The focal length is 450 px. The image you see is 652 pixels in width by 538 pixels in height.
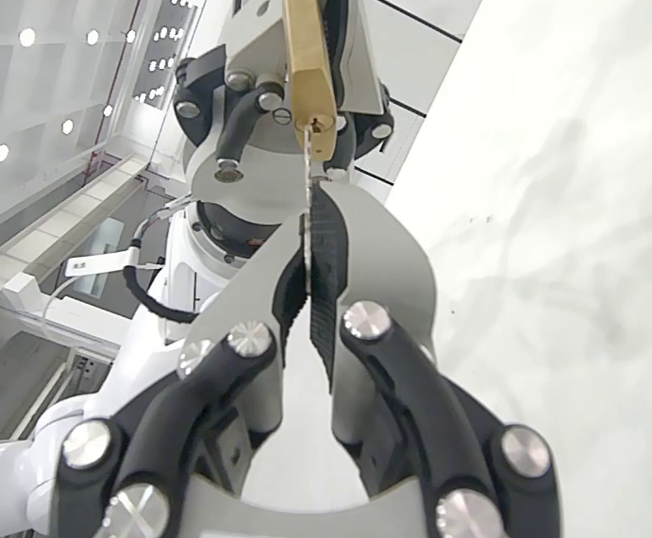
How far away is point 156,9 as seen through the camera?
5.776 m

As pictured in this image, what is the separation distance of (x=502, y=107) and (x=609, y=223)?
175 mm

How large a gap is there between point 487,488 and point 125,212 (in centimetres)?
653.9

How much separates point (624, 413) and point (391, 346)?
0.166 metres

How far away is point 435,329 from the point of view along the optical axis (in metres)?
0.369

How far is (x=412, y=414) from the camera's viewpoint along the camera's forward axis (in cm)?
7.6

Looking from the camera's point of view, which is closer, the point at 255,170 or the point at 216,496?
the point at 216,496

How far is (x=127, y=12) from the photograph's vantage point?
559.2cm

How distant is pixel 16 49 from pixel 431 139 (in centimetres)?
531.0

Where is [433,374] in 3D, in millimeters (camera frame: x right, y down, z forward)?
(18, 18, 82)

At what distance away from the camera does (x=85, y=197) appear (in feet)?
17.947

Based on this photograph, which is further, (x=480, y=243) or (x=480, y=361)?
(x=480, y=243)

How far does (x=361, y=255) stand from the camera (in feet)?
0.339

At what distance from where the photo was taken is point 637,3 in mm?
258

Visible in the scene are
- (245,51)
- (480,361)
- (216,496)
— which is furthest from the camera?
(480,361)

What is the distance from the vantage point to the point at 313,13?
107 millimetres

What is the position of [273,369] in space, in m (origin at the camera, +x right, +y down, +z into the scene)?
(-0.010, 0.019, 0.087)

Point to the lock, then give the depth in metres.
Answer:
[309, 49], 0.106 metres
